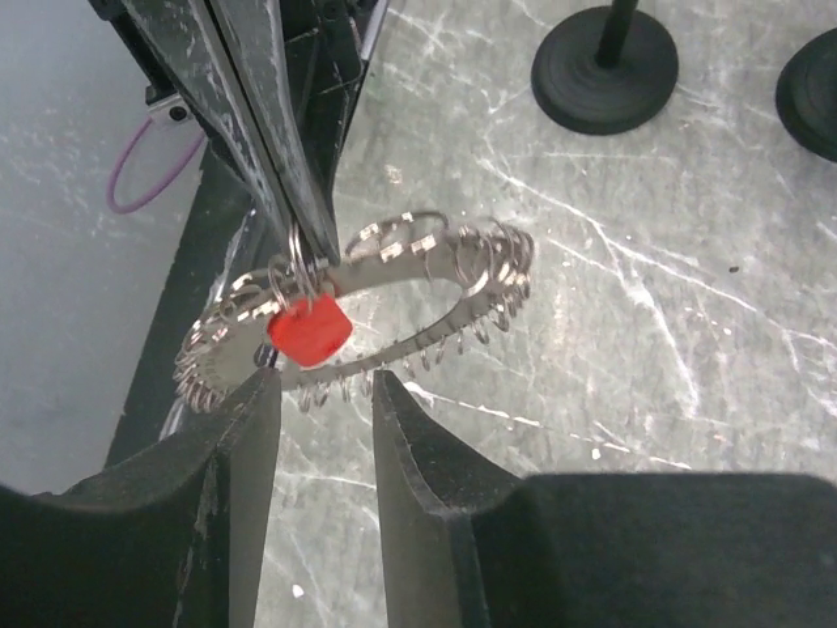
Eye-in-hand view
Find the left/right offset of the red plastic key tag relative to the tips of the gripper. Answer in centimetres.
0.4 cm left.
How much more must the gripper move forward for its fingers to be level with the red plastic key tag in centimetres?
1.5 cm.
